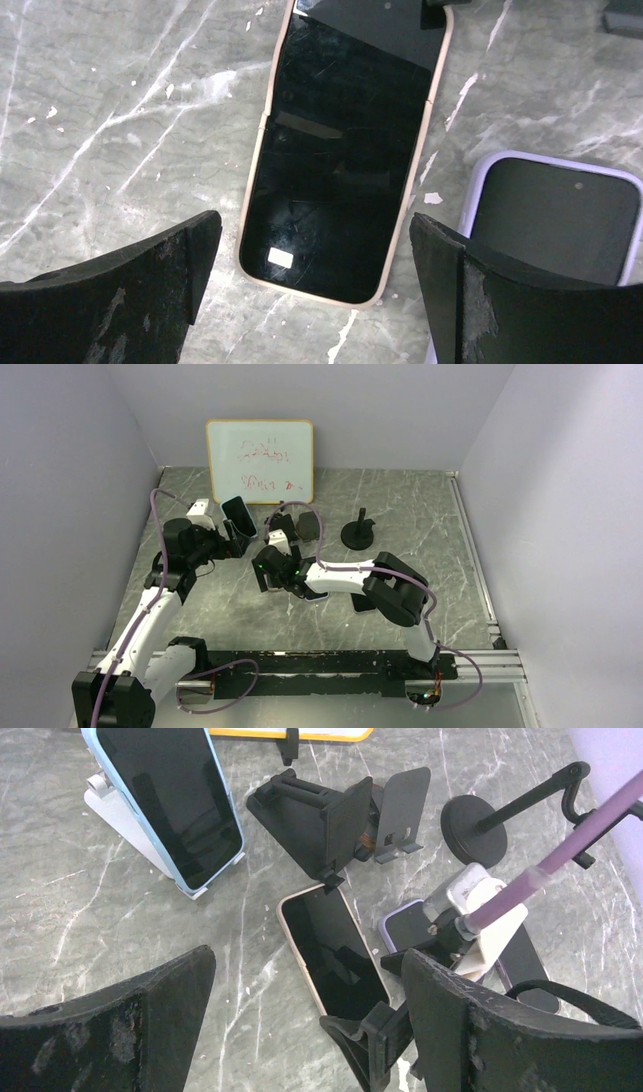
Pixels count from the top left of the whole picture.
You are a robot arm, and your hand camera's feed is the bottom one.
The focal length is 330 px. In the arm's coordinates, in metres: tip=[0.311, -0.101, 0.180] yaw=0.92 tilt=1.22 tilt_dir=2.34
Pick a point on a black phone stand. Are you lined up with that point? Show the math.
Black phone stand: at (334, 822)
Where the gripper would land if lowered straight down: (243, 982)
Gap right in the picture ≈ 0.055 m
Gap up in the picture ≈ 0.135 m
Picture right, in the arm's axes = (cos(yaw), sin(yaw)) = (cos(0.92), sin(0.92)) = (0.606, 0.796)
Picture up, in the arm's axes = (-sin(yaw), cos(yaw)) = (-0.796, 0.606)
Move = gap right × picture right + gap up × picture up = 0.055 × (0.606, 0.796) + 0.135 × (-0.796, 0.606) = (-0.074, 0.126) m
New position = tip + move = (0.311, -0.101) + (-0.074, 0.126) = (0.237, 0.025) m
Distance to move = √((-0.074)² + 0.126²) = 0.146 m
Lined up (within 0.02 m)? 0.146 ≥ 0.02, so no
